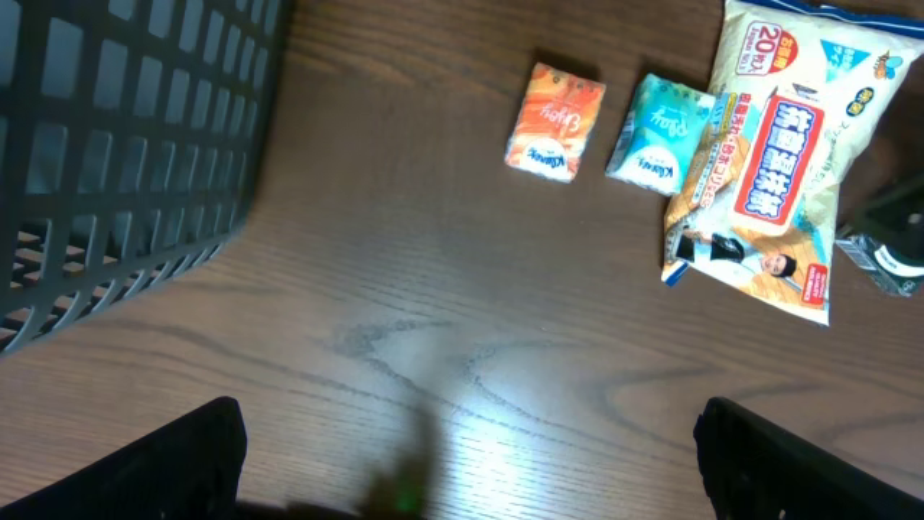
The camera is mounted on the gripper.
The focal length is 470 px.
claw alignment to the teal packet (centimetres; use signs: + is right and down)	[14.3, -2.4]
